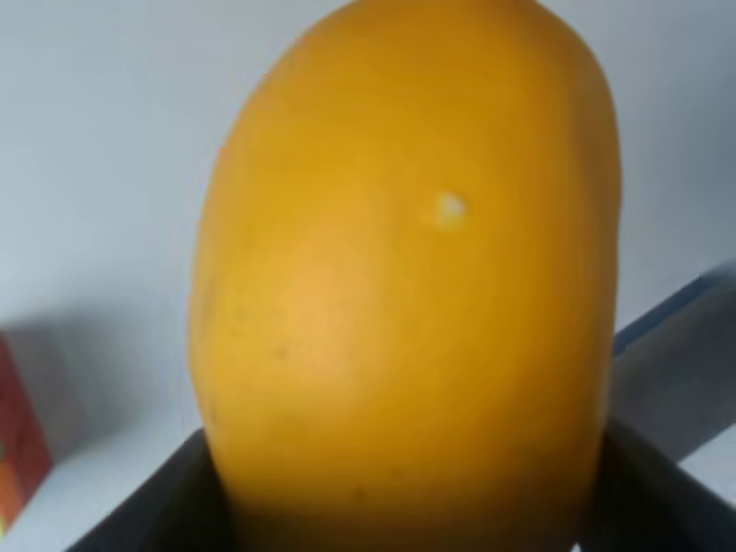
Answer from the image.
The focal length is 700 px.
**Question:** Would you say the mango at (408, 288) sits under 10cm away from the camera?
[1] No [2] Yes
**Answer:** 2

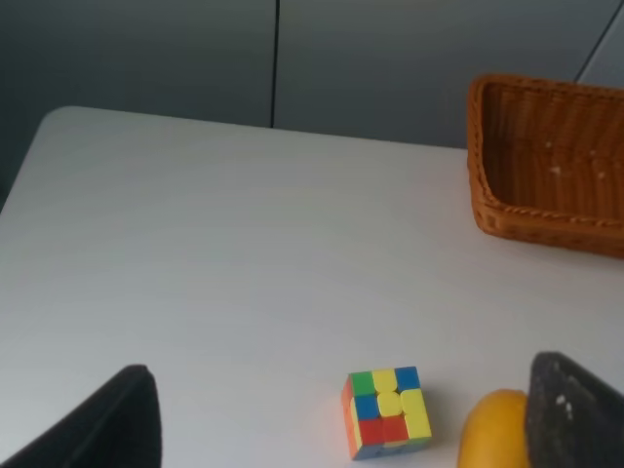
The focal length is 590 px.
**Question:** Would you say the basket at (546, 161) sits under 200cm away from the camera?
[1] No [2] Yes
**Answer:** 2

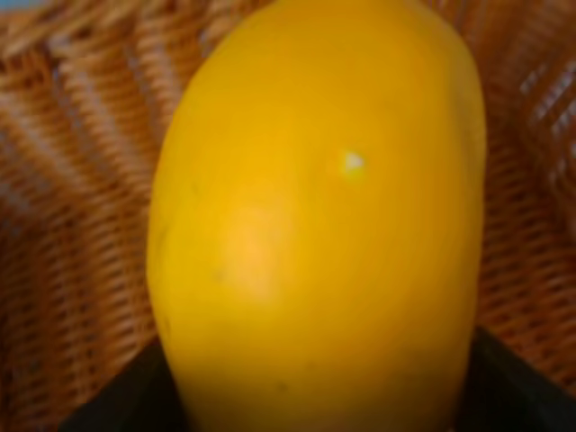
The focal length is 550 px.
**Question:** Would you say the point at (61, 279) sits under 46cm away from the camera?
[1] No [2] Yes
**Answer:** 2

